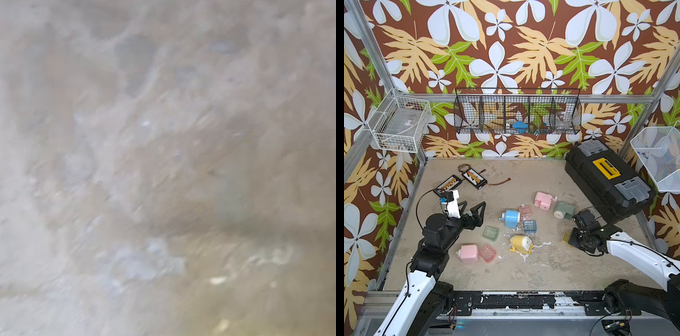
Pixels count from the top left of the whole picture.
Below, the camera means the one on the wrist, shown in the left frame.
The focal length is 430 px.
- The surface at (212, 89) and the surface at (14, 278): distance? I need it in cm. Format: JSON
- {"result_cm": 8.8}
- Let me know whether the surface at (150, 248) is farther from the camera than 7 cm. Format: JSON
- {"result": true}
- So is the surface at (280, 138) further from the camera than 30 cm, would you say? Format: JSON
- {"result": false}
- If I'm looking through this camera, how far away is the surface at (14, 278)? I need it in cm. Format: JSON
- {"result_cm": 15.6}
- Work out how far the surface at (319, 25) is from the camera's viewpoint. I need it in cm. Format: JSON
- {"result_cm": 10.5}
